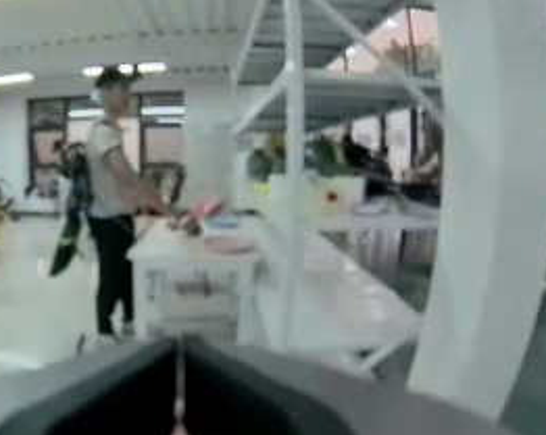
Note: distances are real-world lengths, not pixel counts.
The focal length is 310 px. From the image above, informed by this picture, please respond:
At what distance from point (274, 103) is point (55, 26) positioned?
3.492m

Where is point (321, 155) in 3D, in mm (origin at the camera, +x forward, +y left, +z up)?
(1246, -196, 242)

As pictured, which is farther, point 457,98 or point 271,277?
point 271,277

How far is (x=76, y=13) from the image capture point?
8.358 ft

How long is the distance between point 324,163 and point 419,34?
650.7 cm

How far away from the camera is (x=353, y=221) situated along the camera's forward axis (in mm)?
921

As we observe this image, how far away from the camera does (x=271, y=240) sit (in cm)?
210.9

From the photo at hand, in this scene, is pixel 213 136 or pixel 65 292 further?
pixel 213 136

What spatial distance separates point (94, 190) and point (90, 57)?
3.189 metres

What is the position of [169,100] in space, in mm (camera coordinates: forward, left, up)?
(4851, 1686, 1993)

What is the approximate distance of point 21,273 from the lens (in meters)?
2.492

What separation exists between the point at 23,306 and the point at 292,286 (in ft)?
7.590

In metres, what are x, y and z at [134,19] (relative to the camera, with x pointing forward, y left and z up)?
(2.986, 1.521, 2.353)

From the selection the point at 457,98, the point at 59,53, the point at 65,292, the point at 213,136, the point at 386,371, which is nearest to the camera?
the point at 457,98

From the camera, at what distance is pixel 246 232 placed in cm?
198.0

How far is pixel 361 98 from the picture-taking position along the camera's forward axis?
1.207 metres

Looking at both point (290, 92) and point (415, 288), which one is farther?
point (415, 288)

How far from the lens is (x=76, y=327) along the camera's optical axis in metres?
1.838

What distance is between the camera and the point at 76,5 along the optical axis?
238.2cm

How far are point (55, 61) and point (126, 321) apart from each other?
3712 mm

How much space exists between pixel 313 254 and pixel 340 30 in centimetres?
124.1

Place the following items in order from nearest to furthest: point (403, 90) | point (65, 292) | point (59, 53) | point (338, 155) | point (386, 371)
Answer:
1. point (403, 90)
2. point (338, 155)
3. point (386, 371)
4. point (65, 292)
5. point (59, 53)

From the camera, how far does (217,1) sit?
2.855m
